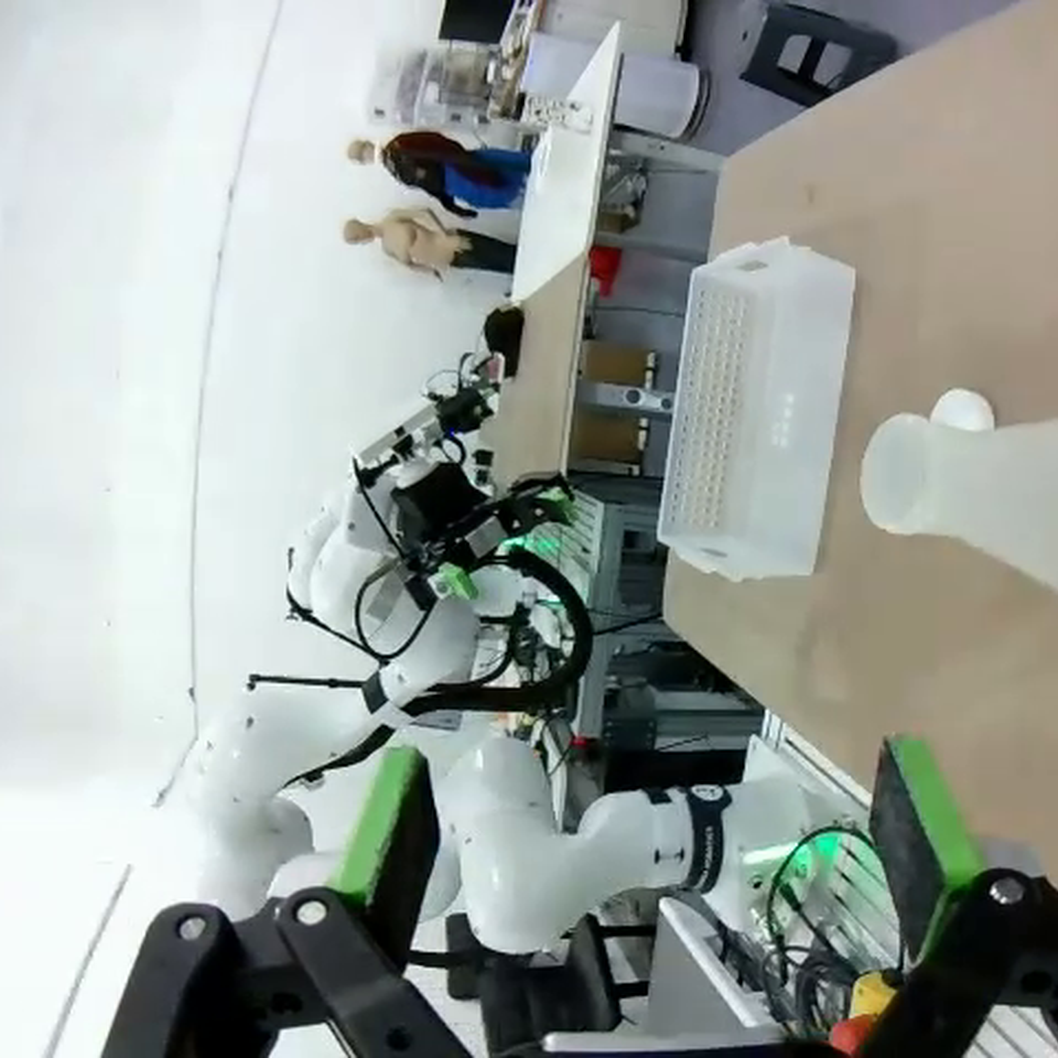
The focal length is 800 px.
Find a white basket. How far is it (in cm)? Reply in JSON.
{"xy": [765, 512], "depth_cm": 64.0}
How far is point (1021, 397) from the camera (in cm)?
44.9
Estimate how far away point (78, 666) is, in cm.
383.0
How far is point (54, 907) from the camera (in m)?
2.657
